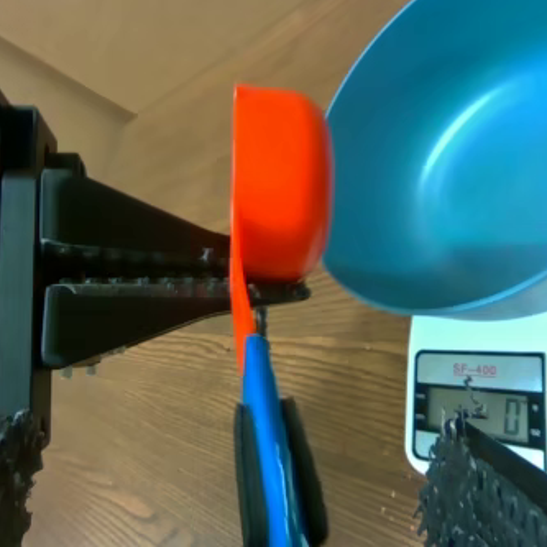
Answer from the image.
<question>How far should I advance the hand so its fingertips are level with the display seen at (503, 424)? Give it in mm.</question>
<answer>118 mm</answer>
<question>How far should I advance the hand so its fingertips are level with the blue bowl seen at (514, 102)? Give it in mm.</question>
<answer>207 mm</answer>
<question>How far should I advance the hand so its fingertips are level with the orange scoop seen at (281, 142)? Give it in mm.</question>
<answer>73 mm</answer>
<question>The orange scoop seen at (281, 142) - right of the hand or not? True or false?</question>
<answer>true</answer>
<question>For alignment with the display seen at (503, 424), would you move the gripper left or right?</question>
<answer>right</answer>
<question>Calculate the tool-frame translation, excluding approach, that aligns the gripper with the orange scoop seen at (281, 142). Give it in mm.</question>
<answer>right by 11 mm and up by 37 mm</answer>
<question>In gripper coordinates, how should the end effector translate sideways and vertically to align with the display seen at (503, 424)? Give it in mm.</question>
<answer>right by 122 mm and down by 104 mm</answer>
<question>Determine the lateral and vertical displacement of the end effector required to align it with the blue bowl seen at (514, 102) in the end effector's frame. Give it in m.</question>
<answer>right by 0.140 m and up by 0.027 m</answer>
